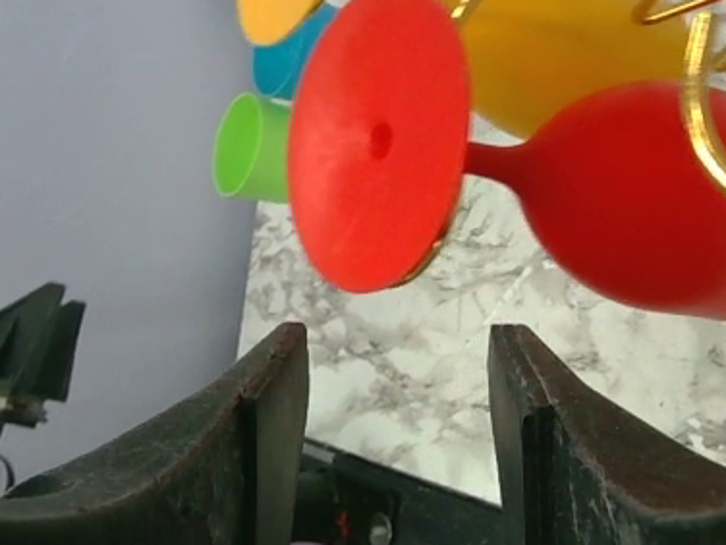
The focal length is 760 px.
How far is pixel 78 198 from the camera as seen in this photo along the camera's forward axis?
2.862 feet

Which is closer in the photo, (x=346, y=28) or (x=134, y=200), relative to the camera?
(x=346, y=28)

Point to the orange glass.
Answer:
(528, 6)

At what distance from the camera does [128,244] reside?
90.4 centimetres

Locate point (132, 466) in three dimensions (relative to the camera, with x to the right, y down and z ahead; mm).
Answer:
(-24, 20, 83)

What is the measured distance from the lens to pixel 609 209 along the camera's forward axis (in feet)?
0.67

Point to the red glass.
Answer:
[663, 201]

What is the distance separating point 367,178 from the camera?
0.608ft

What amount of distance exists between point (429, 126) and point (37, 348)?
0.47 meters

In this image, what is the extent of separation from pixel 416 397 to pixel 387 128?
1.586 feet

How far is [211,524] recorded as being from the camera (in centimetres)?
8.0

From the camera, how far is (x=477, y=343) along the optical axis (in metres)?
0.59

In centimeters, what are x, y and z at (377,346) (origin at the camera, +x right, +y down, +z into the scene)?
(1.4, 6.7, 70.0)

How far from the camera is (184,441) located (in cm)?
9.0

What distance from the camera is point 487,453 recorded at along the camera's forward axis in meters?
0.57

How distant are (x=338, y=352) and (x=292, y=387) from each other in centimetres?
62.9

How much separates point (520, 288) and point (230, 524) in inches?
19.27

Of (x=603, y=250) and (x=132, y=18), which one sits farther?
(x=132, y=18)

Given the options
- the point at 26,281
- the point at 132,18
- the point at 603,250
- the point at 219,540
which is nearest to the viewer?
the point at 219,540
